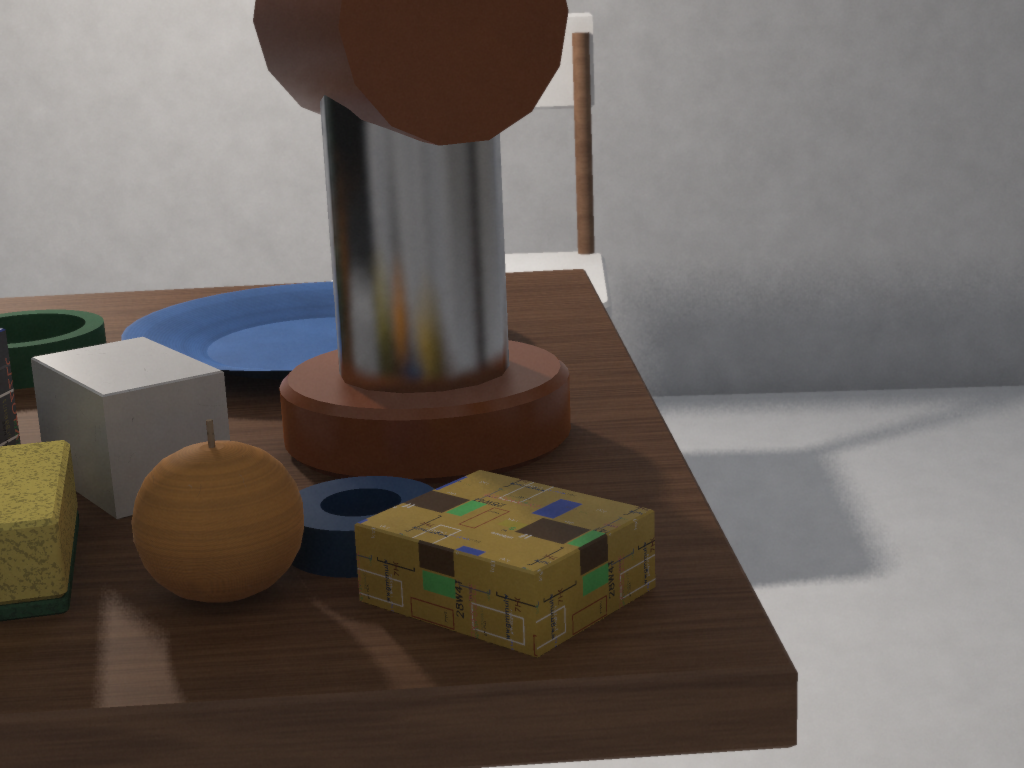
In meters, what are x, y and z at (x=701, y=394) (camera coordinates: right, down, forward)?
(0.414, 0.023, 3.350)

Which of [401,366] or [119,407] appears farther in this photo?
[401,366]

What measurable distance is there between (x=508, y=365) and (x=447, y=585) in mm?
221

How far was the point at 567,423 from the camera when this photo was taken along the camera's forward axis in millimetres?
723

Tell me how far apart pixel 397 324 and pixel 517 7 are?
14.8cm

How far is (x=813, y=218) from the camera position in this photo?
3237 mm

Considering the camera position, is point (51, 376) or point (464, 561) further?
point (51, 376)

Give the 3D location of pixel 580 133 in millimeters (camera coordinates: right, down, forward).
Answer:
(112, -408, 2495)

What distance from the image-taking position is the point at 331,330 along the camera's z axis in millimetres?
949

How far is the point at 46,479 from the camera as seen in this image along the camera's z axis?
59.1 centimetres

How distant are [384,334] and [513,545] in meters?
0.194

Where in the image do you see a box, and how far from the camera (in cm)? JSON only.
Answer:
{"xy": [125, 412], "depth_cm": 64.2}

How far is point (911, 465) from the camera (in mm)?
2853

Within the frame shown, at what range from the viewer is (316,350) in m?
0.902

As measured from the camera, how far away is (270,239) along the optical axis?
3281 mm

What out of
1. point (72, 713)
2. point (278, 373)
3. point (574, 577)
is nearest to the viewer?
point (72, 713)

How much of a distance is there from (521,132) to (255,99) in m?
0.560

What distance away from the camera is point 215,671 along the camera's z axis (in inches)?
20.00
